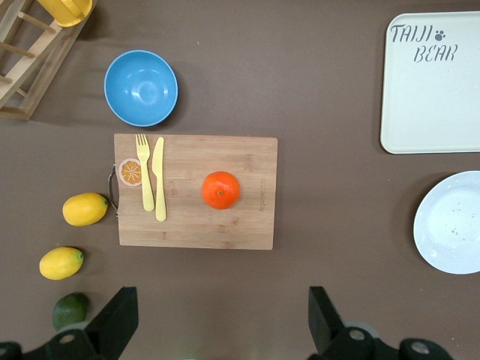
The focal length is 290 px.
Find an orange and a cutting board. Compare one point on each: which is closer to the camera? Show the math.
Orange: pixel (220, 189), depth ≈ 54.4 cm
Cutting board: pixel (192, 225), depth ≈ 61.7 cm
Compare the depths: 54.4 < 61.7
Closer to the camera: orange
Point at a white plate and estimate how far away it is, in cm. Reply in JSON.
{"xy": [447, 217], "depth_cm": 62.1}
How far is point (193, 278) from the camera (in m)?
0.65
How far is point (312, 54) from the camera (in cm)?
56.7
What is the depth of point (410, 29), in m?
0.56
